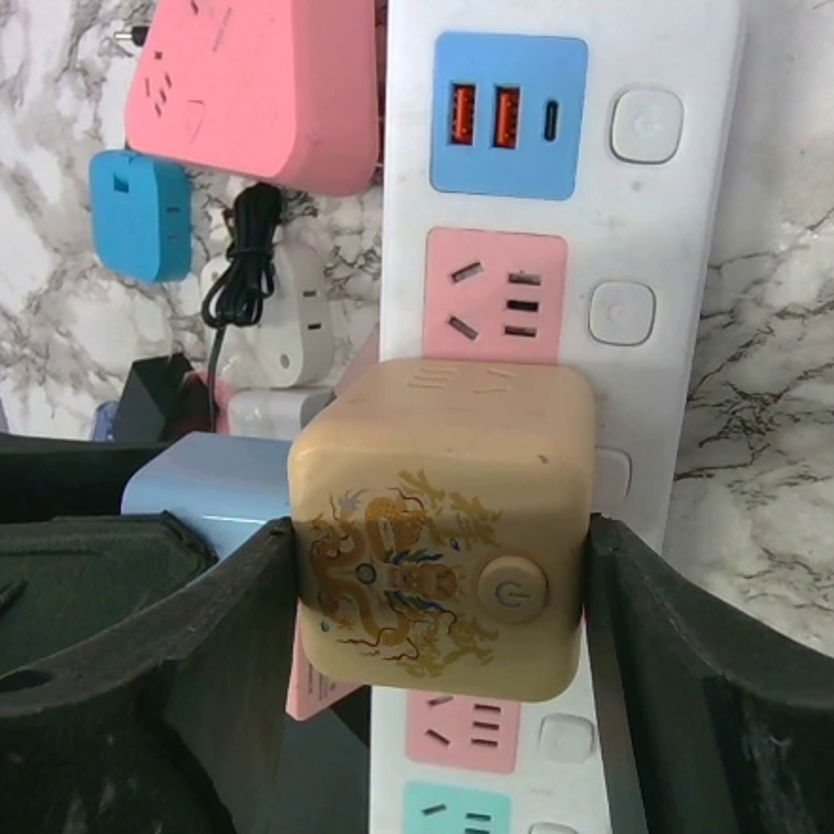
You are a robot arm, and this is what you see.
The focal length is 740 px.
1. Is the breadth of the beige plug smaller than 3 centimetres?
No.
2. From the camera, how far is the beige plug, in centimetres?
Close to 13.2 centimetres.
